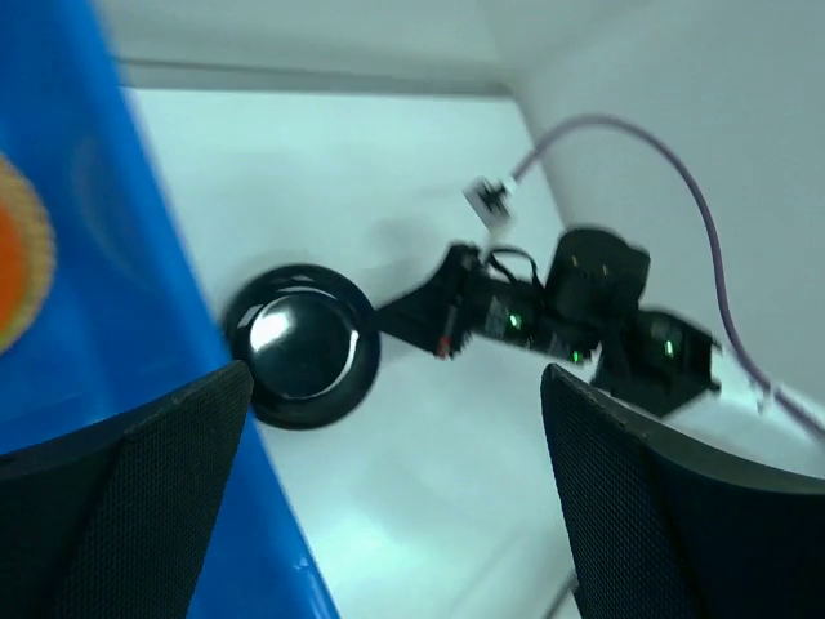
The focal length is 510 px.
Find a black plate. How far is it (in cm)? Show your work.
Position in the image: (299, 323)
Edges: (278, 269), (337, 419)
Size in pixels = √((337 - 278)² + (419 - 269)²) = 161 px
Real size ≈ 14.6 cm
Distance = focal length · real size / size in pixels = 510 · 14.6 / 161 = 46.2 cm
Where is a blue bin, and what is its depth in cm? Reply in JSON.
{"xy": [124, 332], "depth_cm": 32.6}
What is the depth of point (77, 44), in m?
0.27
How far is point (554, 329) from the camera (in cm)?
41.3
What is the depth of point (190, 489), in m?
0.11
